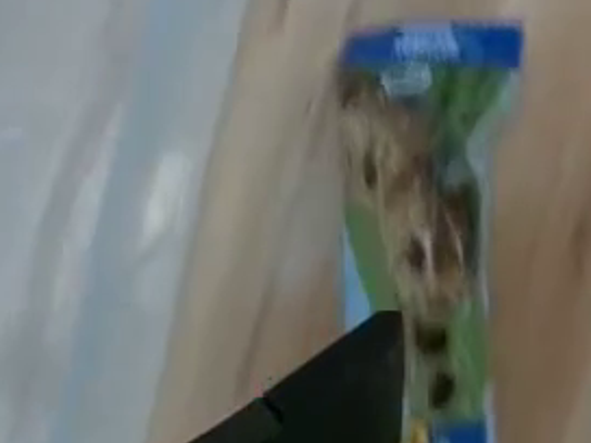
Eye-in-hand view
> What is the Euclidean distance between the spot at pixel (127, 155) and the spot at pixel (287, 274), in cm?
4.6 cm
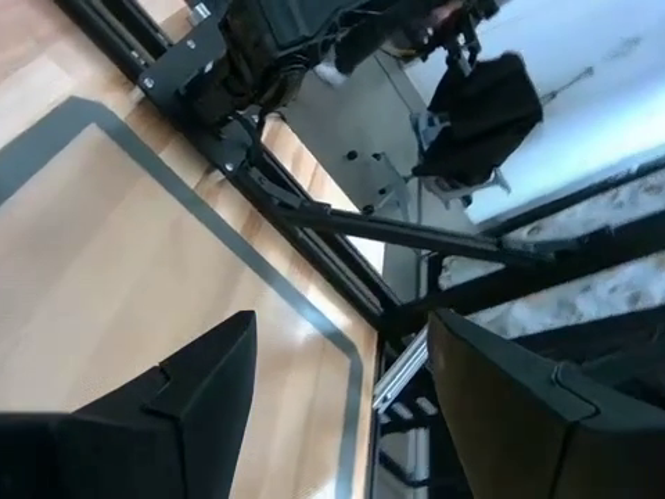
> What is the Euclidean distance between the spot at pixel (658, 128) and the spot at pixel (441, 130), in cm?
207.2 cm
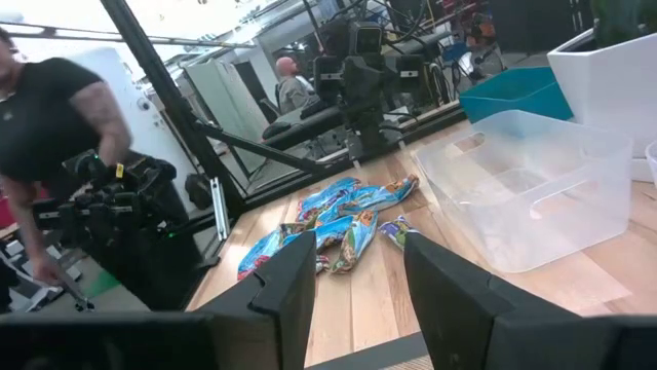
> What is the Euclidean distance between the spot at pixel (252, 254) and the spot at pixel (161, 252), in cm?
44.1 cm
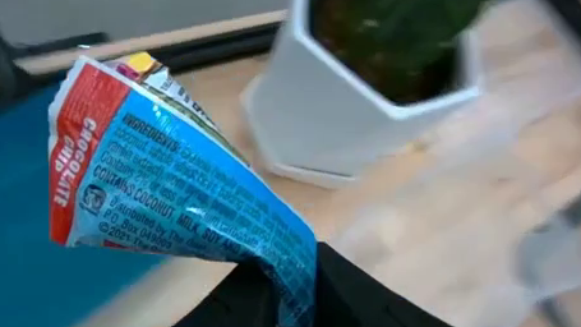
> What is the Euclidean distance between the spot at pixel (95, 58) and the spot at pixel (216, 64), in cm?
10.6 cm
